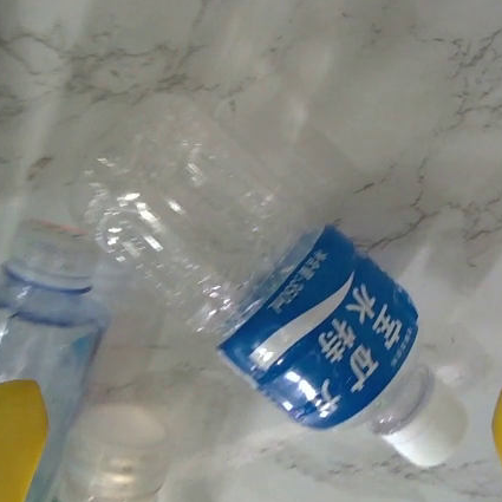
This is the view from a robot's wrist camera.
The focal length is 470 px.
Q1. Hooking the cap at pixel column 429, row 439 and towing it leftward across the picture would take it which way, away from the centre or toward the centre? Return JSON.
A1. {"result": "toward the centre"}

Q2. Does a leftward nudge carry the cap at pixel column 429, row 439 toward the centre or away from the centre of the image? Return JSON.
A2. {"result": "toward the centre"}

